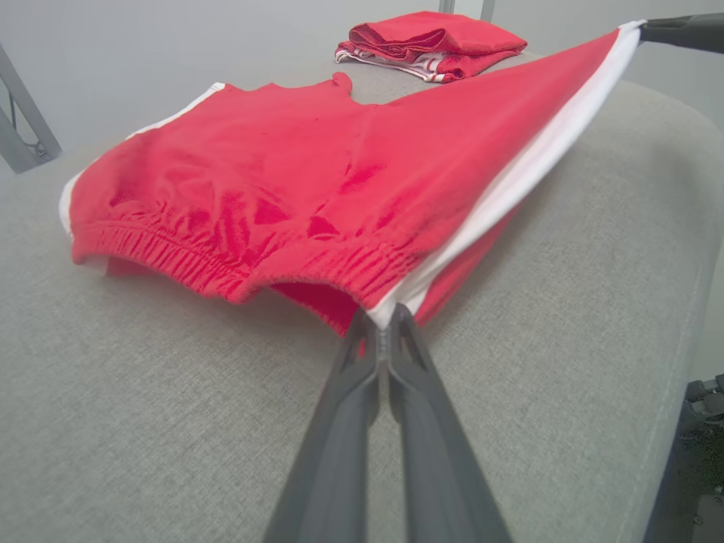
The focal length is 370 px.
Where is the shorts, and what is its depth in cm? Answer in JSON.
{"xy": [436, 41], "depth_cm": 39.6}
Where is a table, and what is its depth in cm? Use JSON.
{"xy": [57, 392], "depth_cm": 15.8}
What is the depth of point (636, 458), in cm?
16.0
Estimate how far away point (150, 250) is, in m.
0.169
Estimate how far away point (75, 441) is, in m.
0.146
